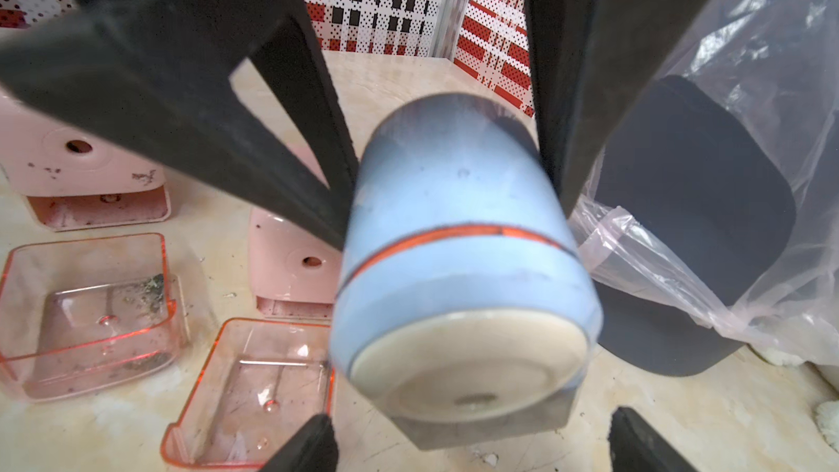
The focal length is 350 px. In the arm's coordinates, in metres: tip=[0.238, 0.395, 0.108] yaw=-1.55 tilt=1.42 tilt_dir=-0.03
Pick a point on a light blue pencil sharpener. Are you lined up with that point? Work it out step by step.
Light blue pencil sharpener: pixel (467, 311)
Where the gripper would land, going straight down: (471, 440)
Offset right in the image: about -0.017 m
Offset up in the image: about -0.009 m, ignoring height (the point only appears above the landing spot because of the viewpoint)
Image right, in the arm's axes = (cos(yaw), sin(yaw)) = (cos(-1.55), sin(-1.55)) = (0.021, -1.000)
Image up, in the arm's axes = (-sin(yaw), cos(yaw)) = (1.000, 0.021)
Move = offset right * image right + offset up * image up = -0.017 * (0.021, -1.000) + (-0.009) * (1.000, 0.021) = (-0.009, 0.017) m
New position = tip + move = (0.238, 0.395) + (-0.009, 0.017) = (0.229, 0.412) m
Distance to move = sqrt((-0.009)^2 + 0.017^2) = 0.019 m
Lined up (within 0.02 m)? 0.019 < 0.02, so yes
